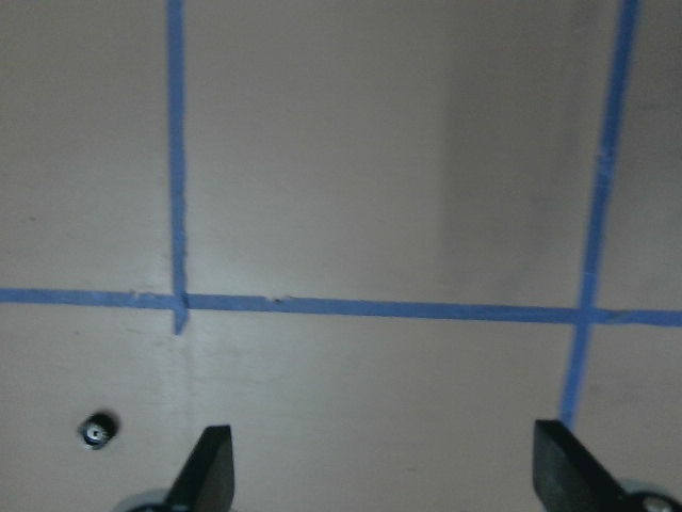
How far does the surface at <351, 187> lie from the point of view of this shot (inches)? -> about 11.4 inches
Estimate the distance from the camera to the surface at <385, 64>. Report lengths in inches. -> about 10.8 inches
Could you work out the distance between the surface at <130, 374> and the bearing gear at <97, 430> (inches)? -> about 1.8 inches
